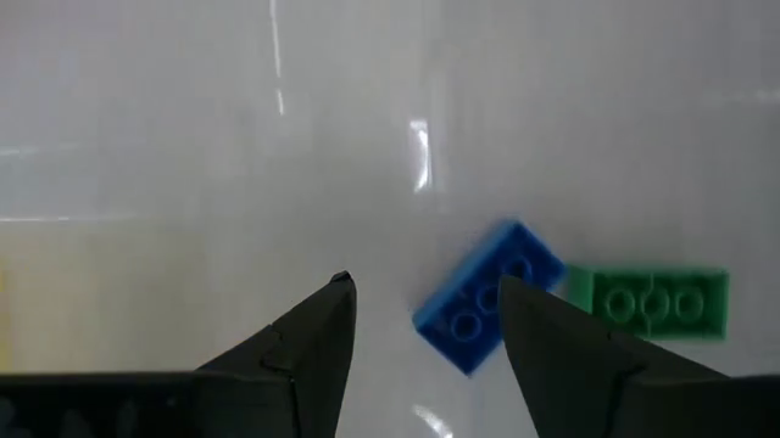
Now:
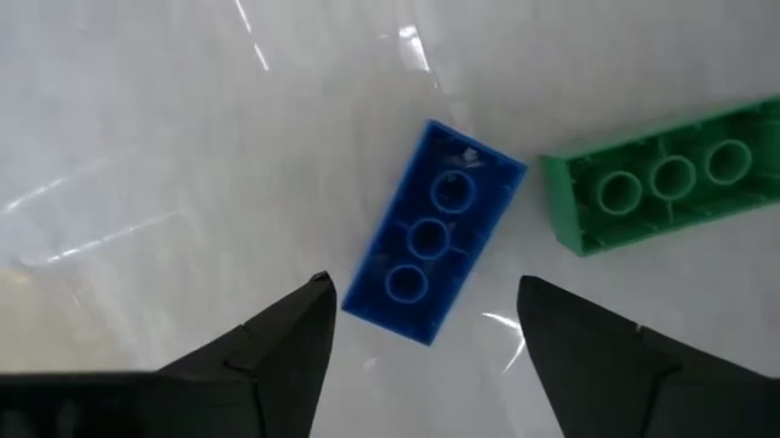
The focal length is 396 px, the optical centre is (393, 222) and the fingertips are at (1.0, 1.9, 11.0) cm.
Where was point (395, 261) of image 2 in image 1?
[463, 309]
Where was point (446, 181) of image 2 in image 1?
[513, 265]
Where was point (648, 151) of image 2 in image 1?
[643, 283]
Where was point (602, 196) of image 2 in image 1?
[610, 303]
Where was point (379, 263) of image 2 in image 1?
[452, 308]
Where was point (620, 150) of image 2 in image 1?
[627, 276]
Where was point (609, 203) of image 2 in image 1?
[614, 310]
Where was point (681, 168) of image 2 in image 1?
[661, 301]
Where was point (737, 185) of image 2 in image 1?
[692, 323]
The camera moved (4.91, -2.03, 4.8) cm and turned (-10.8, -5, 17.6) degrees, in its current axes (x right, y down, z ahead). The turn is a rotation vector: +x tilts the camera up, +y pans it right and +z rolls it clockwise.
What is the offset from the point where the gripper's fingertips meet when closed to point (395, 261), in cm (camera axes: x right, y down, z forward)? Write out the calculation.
In image 1: (463, 309)
Lens distortion: small
Corrected for the turn = (463, 309) rotated by (10.8, 5, -17.6) degrees = (509, 205)
Parallax in x = 509 − 395 = 114 px
Pixels from centre = 509 − 393 = 116 px
Depth = (focal length × move right − pixels from centre × move ahead) / parallax = (396 × 4.91 − 116 × 4.8) / 114 = (1944.36 − 556.8) / 114 = 1387.56 / 114 = 12.2 cm
Right of the camera = (x − centre x) × depth / focal length = (395 − 393) × 12.2 / 396 = 0.1 cm
Down from the camera = (y − centre y) × depth / focal length = (261 − 222) × 12.2 / 396 = 1.2 cm
From the fingertips = (right, down, depth) − fingertips = (0.1, 1.2, 12.2) − (1.0, 1.9, 11.0) = (-0.9, -0.7, 1.2) cm
Between the fingers? maybe
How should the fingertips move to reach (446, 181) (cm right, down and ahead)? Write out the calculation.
In image 1: (513, 265)
Lens distortion: small
Corrected for the turn = (513, 265) rotated by (10.8, 5, -17.6) degrees = (548, 146)
Parallax in x = 548 − 446 = 102 px
Pixels from centre = 548 − 393 = 155 px
Depth = (focal length × move right − pixels from centre × move ahead) / parallax = (396 × 4.91 − 155 × 4.8) / 102 = (1944.36 − 744) / 102 = 1200.36 / 102 = 11.8 cm
Right of the camera = (x − centre x) × depth / focal length = (446 − 393) × 11.8 / 396 = 1.6 cm
Down from the camera = (y − centre y) × depth / focal length = (181 − 222) × 11.8 / 396 = -1.2 cm
From the fingertips = (right, down, depth) − fingertips = (1.6, -1.2, 11.8) − (1.0, 1.9, 11.0) = (0.6, -3.1, 0.8) cm
Between the fingers? no
